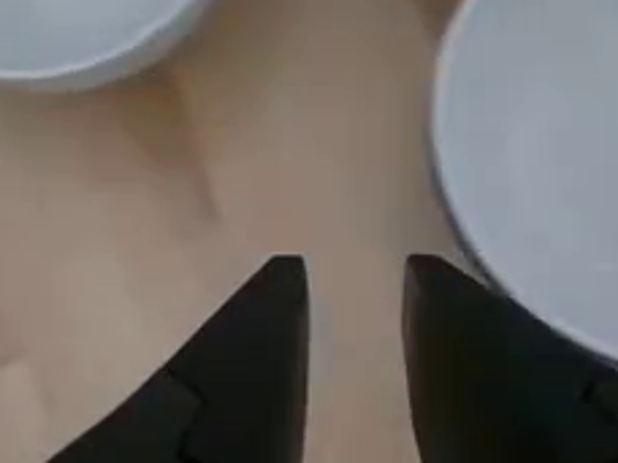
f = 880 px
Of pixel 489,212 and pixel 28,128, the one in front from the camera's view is pixel 489,212.
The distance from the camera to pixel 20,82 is 30 centimetres.
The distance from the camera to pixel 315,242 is 36 centimetres.
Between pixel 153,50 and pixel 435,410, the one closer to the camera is pixel 435,410.
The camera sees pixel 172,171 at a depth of 36 centimetres.
